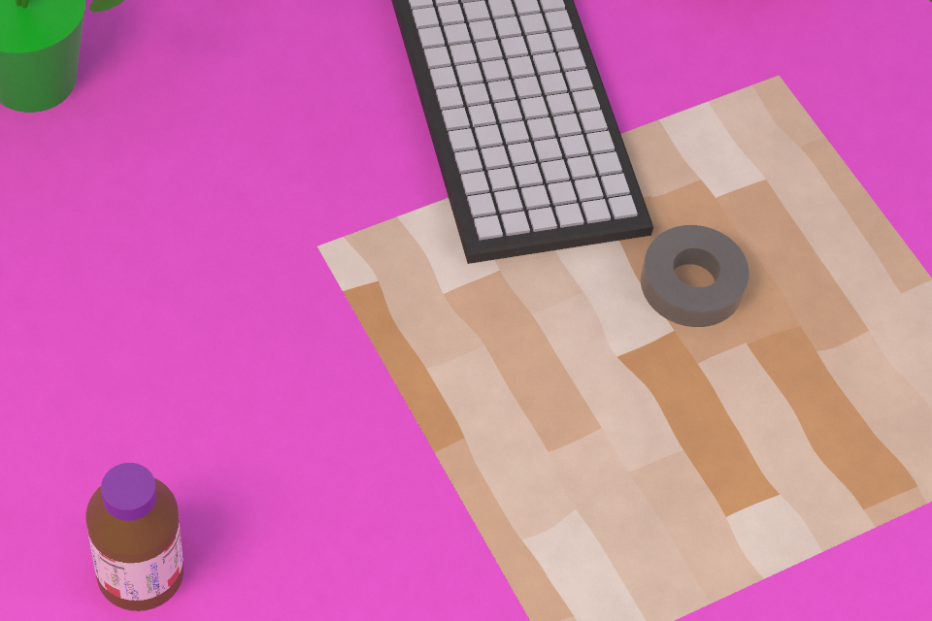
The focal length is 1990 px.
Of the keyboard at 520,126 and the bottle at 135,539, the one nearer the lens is the bottle.
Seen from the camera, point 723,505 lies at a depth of 1.26 m.
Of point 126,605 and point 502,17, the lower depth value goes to point 126,605.
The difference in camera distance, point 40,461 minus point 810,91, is -0.21 m.
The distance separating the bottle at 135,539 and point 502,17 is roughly 0.52 m.
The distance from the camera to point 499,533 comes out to 1.23 m.
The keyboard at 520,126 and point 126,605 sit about 0.44 m from each other.
